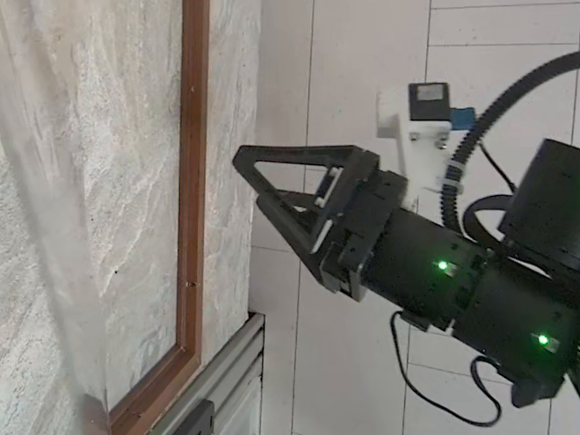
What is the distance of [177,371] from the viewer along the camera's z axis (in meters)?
0.480

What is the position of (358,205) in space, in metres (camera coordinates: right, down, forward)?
(0.038, -0.008, 0.406)

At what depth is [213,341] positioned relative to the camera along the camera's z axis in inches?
23.36

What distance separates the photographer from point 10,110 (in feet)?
0.821

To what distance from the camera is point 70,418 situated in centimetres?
34.2

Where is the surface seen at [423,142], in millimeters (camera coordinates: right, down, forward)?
(89, -52, 472)

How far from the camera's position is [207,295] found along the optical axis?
565 millimetres

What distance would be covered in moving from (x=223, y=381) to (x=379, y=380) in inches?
8.69

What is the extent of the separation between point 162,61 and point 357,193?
157 mm

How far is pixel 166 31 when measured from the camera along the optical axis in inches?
16.42

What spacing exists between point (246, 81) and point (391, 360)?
353mm

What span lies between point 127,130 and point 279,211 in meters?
0.116

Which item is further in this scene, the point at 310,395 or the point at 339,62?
the point at 310,395

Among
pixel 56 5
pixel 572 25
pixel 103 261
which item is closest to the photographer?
pixel 56 5

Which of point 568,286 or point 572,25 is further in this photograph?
point 572,25

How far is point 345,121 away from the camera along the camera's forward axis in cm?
73.9

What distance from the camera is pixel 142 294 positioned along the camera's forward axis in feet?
1.402
